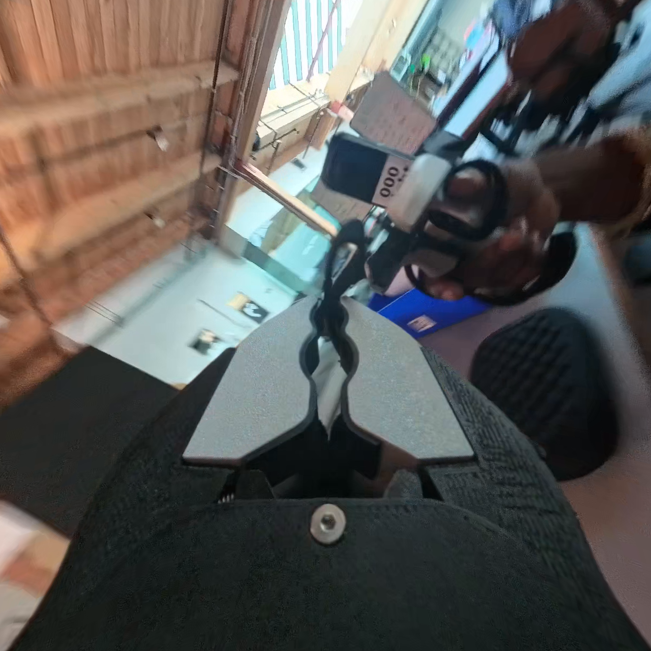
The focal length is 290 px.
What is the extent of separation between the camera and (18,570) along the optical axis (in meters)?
1.915

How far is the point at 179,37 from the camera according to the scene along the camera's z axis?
3013 millimetres

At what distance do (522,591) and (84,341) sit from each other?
17.375ft

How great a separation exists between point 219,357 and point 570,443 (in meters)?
0.257

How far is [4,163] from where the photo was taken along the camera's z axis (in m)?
2.391

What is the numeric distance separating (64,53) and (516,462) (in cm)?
366.6

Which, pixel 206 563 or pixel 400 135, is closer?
pixel 206 563

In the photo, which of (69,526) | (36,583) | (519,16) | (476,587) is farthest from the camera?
(519,16)

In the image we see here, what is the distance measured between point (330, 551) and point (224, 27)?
422.3 cm

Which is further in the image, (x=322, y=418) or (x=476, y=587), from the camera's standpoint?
(x=322, y=418)

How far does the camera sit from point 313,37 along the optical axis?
492.1 cm

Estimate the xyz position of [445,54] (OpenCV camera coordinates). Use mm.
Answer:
(1939, -4343, 4629)

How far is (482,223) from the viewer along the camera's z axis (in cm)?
15.1

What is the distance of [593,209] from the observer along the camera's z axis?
214 millimetres

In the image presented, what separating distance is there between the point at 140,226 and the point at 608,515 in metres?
5.384

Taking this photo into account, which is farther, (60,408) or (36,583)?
(36,583)

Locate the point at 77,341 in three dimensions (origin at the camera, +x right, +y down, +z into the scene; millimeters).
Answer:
(-3365, 217, 4084)

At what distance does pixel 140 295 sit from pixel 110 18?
3.480m

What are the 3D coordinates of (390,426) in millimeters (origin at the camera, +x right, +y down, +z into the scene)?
(16, 24, 70)

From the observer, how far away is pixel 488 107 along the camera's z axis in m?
1.330

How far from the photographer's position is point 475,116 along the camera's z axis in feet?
4.638

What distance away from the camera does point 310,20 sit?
182.97 inches

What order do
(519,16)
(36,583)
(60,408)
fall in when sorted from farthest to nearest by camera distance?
(519,16), (36,583), (60,408)
